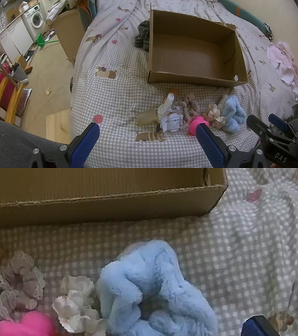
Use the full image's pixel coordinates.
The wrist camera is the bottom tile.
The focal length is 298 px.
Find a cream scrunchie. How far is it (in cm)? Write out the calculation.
Location: (77, 308)
Opposite edges: (58, 320), (98, 310)
Size in the image = √((98 - 58)² + (320 - 310)²) = 41 px
Actual size ≈ 3.1 cm
Depth = focal length · actual size / size in the image = 298 · 3.1 / 41 = 22.5 cm
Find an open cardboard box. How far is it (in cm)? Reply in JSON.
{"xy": [69, 209], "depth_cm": 24.0}
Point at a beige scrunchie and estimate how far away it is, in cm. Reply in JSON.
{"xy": [21, 286], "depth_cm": 25.7}
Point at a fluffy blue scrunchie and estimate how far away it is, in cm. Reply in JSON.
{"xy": [156, 310], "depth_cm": 20.8}
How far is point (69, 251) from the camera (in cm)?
27.0
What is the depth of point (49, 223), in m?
0.283
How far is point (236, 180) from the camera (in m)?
0.316
